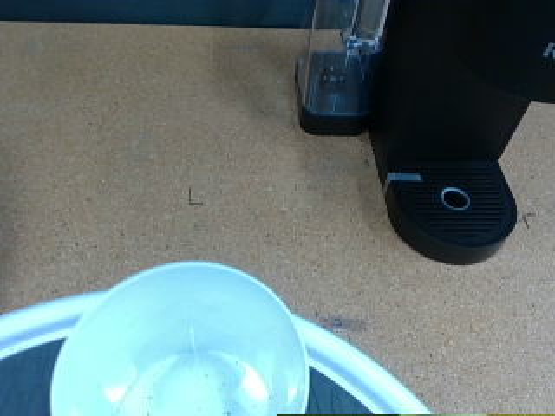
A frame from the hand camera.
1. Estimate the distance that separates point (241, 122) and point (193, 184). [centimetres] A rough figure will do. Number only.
11
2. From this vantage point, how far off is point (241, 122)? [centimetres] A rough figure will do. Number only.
60
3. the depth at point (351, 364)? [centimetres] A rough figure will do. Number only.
23
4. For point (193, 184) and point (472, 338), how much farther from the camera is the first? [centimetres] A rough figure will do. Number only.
8
